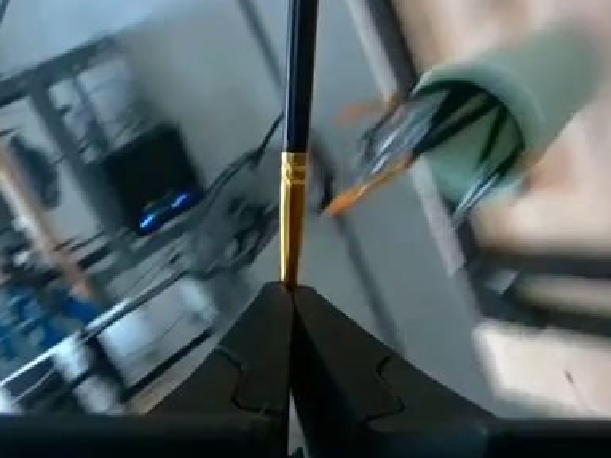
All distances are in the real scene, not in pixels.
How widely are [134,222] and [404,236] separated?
1493 mm

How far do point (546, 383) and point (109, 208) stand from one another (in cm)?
254.3

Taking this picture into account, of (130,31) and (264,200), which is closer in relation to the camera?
(264,200)

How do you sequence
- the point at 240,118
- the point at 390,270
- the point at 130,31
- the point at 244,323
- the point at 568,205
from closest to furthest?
the point at 244,323 < the point at 568,205 < the point at 390,270 < the point at 240,118 < the point at 130,31

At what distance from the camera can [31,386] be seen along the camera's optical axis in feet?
9.178

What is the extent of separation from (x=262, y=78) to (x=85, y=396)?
2.189 metres

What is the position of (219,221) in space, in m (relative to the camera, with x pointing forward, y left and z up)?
(1.850, 0.316, 0.029)

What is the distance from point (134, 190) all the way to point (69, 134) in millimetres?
492

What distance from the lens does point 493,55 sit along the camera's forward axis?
0.290 metres

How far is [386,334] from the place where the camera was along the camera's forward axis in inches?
90.66

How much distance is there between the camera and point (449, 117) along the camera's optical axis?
1.032 feet

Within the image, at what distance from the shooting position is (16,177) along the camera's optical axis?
267.5cm

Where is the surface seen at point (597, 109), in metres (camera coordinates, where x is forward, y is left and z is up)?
(0.355, -0.186, 0.077)

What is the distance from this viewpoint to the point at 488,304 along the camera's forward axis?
487mm

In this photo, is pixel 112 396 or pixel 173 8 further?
pixel 112 396

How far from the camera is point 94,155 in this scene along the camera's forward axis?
279.4 centimetres

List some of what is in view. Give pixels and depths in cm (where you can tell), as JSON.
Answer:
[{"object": "mint-green cup", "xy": [517, 93], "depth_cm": 27.6}, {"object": "thin dark-handled brush", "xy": [294, 112]}]

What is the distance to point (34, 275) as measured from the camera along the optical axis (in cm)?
308.0
